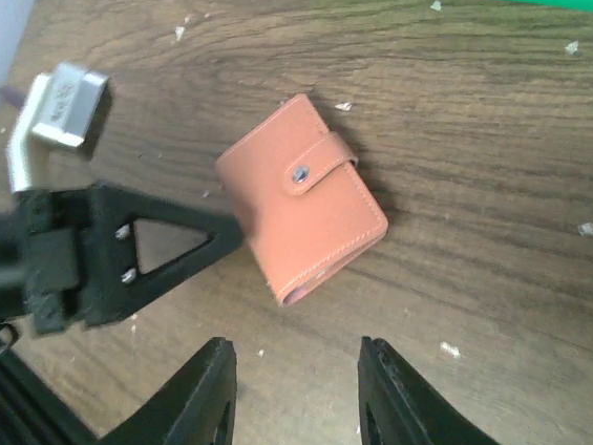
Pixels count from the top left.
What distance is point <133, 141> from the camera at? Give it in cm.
About 35.7 centimetres.
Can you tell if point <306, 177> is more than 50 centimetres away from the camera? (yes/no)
No.
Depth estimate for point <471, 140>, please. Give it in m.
About 0.205 metres.
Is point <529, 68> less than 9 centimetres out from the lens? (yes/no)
No.
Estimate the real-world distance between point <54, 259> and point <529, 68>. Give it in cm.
About 23.6 centimetres.
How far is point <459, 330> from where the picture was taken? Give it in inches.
About 7.5 inches.
